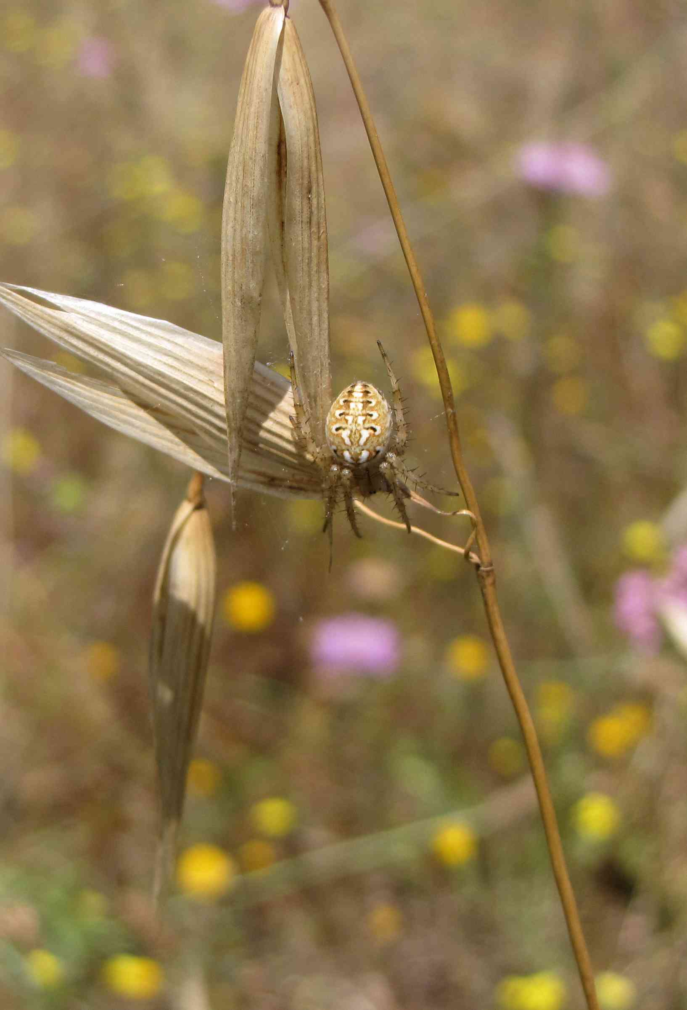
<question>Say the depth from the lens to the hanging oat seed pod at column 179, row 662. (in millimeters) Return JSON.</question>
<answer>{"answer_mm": 79}</answer>
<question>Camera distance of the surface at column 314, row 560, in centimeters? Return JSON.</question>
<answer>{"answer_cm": 21.0}</answer>
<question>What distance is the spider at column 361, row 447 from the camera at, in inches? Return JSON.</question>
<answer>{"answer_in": 2.8}</answer>
